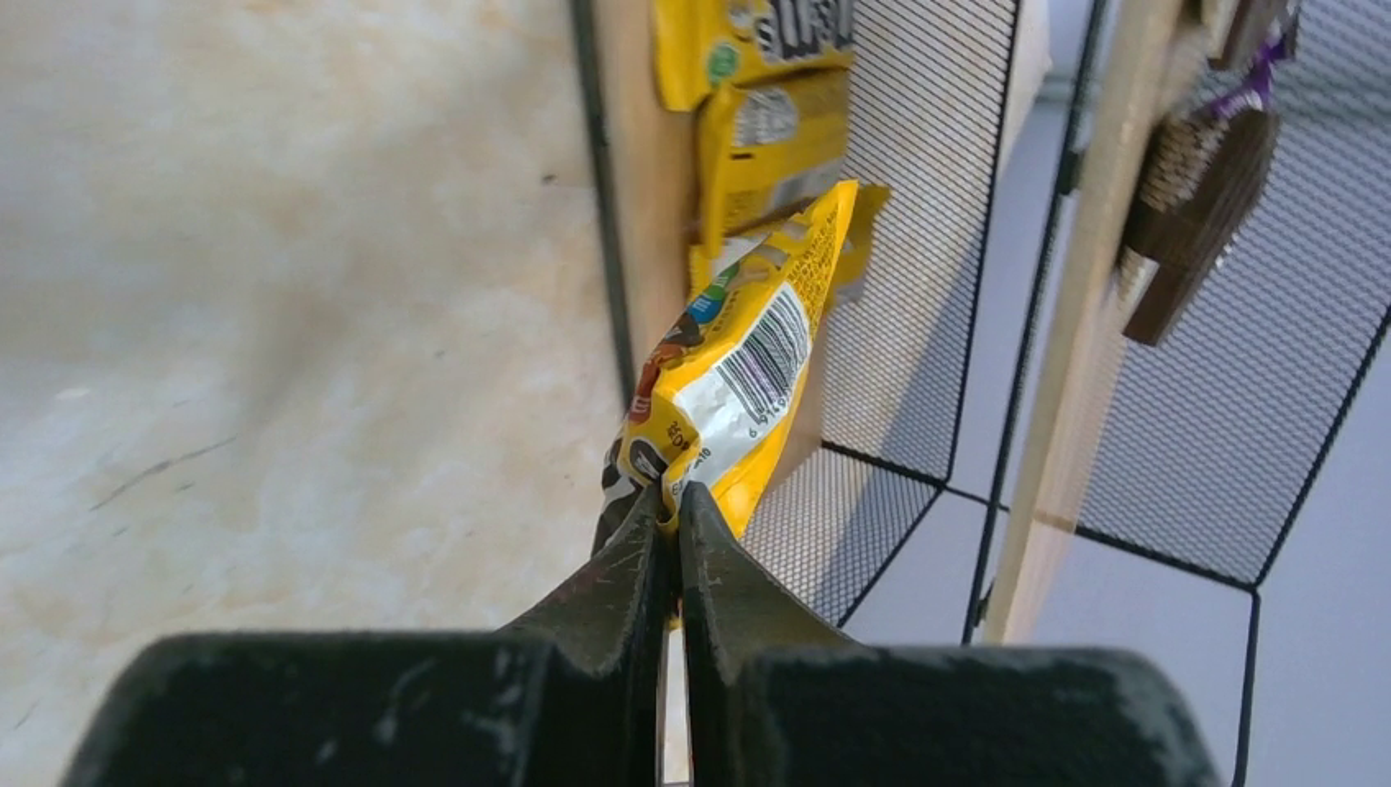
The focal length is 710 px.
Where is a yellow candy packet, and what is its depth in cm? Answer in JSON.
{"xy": [722, 384], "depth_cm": 15.3}
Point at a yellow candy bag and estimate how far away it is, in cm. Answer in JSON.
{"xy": [775, 127], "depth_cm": 26.9}
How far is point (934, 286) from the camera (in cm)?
59.0
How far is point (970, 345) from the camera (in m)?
0.667
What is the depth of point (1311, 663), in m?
0.473
